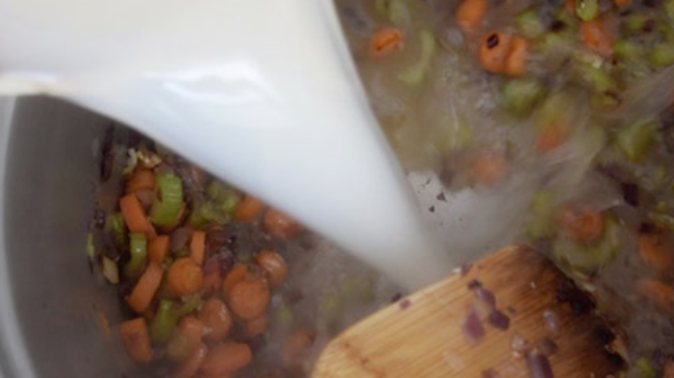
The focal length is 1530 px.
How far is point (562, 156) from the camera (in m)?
0.540
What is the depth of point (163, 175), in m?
0.527
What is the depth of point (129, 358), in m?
0.518
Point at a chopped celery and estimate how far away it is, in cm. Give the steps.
Location: (590, 250)
Endpoints: (557, 260), (620, 238)
Span in pixels = √((620 - 557)² + (260 - 238)²) = 67 px
Physical span ≈ 2.3 cm
Distance = focal length · physical span / span in pixels = 1530 · 2.3 / 67 = 52.5 cm
